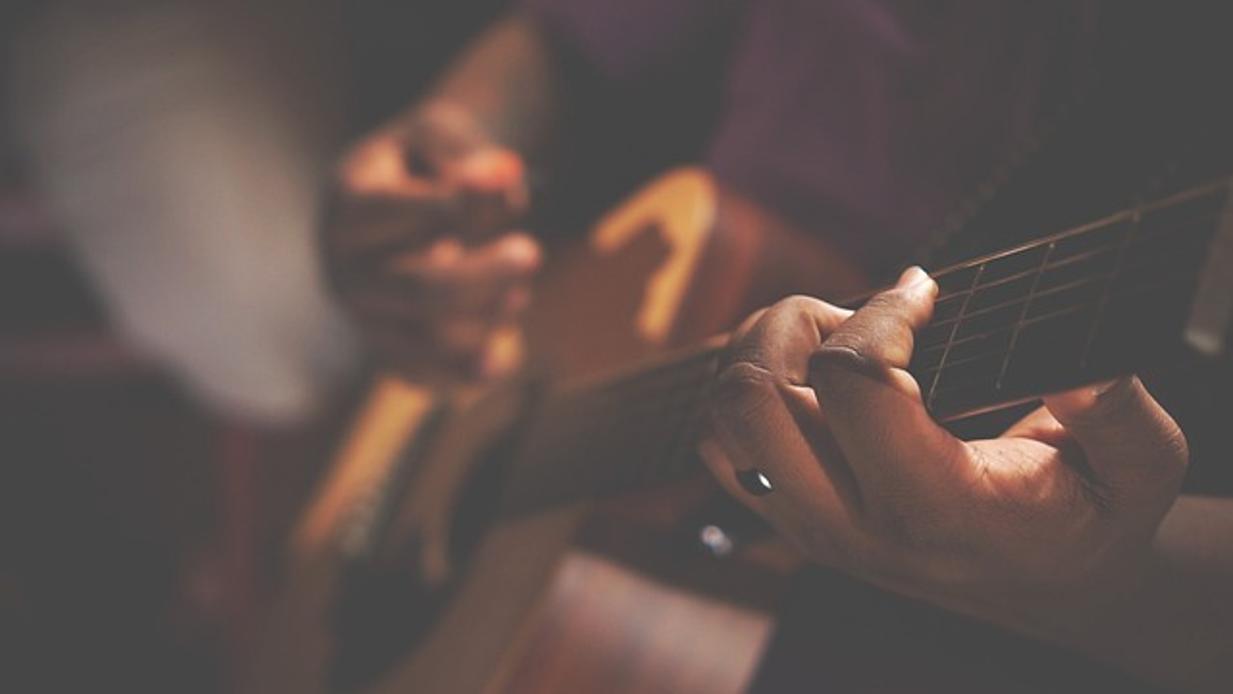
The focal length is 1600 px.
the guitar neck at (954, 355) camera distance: 28.1 inches
